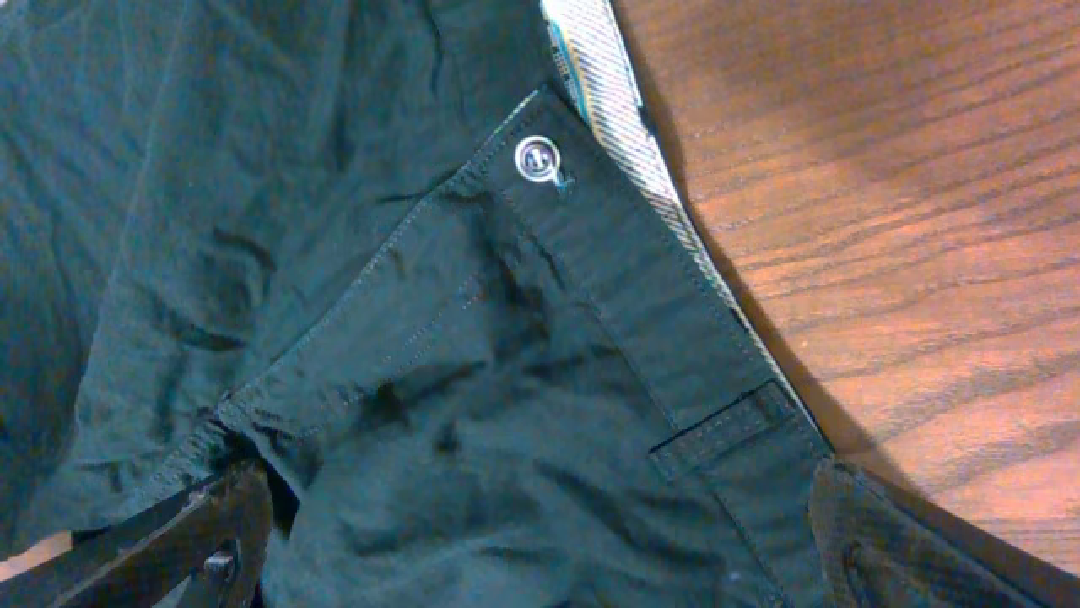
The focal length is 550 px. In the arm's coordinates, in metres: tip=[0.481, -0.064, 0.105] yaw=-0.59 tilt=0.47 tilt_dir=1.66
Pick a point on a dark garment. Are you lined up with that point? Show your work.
Dark garment: at (395, 318)
Where the gripper would land: (631, 377)
Gap right in the picture ~ -0.100 m
Gap up in the picture ~ 0.018 m
Picture right, in the arm's axes = (cos(yaw), sin(yaw)) = (cos(-0.59), sin(-0.59)) = (0.831, -0.556)
Picture up, in the arm's axes = (-sin(yaw), cos(yaw)) = (0.556, 0.831)
Move = gap right * picture right + gap up * picture up = -0.100 * (0.831, -0.556) + 0.018 * (0.556, 0.831) = (-0.073, 0.071) m
New position = tip + move = (0.481, -0.064) + (-0.073, 0.071) = (0.408, 0.007) m
Length of the move = sqrt((-0.073)**2 + 0.071**2) = 0.102 m
Lined up (within 0.02 m)? 0.102 >= 0.02, so no
